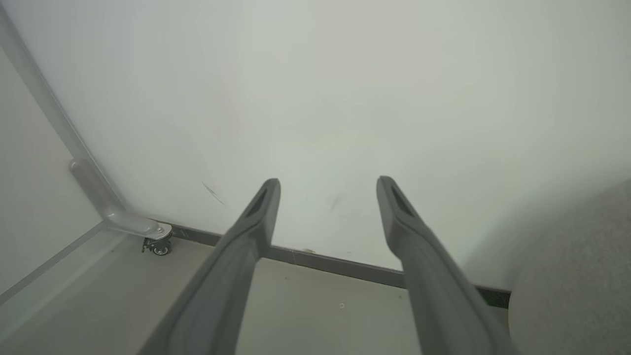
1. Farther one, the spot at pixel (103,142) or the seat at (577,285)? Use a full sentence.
Between the spot at pixel (103,142) and the seat at (577,285), the object deeper in the scene is the spot at pixel (103,142).
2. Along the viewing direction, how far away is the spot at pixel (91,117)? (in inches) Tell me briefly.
The spot at pixel (91,117) sits 18.9 in from the camera.
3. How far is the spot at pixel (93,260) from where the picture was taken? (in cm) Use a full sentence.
In this image, the depth of the spot at pixel (93,260) is roughly 58.4 cm.
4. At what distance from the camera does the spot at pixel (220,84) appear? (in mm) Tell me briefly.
The spot at pixel (220,84) sits 337 mm from the camera.
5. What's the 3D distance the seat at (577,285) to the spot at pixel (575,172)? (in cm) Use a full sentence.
The distance of the seat at (577,285) from the spot at pixel (575,172) is about 12.9 cm.
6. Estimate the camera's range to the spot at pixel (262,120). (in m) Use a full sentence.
In camera coordinates, the spot at pixel (262,120) has a depth of 0.350 m.
